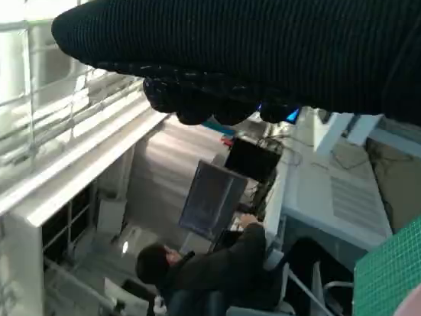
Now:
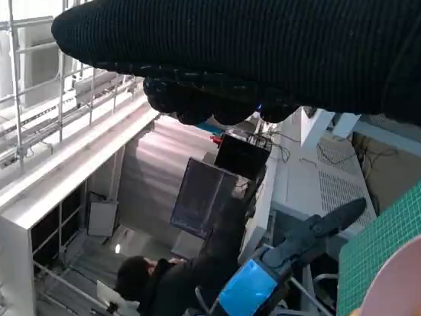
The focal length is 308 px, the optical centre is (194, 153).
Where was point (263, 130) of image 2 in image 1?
[274, 133]
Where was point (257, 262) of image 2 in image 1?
moved
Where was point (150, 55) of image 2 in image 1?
on the gripper
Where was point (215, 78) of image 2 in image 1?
on the gripper
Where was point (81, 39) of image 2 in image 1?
on the gripper
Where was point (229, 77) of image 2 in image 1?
on the gripper
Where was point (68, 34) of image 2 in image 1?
on the gripper
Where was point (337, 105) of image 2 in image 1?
on the gripper
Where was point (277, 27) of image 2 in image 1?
on the gripper
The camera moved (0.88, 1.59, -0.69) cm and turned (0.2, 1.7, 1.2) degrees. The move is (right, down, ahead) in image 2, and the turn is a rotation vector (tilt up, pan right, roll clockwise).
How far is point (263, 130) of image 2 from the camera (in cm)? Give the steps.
Match in image 1: (274, 133)
Lens distortion: small
With the camera's turn undone = (274, 133) rotated by (-0.2, -1.7, -1.2) degrees = (264, 133)
Parallax in y = 133 − 130 = 3 px, too small to triangulate
Depth by eye ≈ 194.6 cm
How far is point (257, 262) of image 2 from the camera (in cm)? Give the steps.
Match in image 1: it moved, so can't triangulate
Depth by eye ≈ 25.8 cm
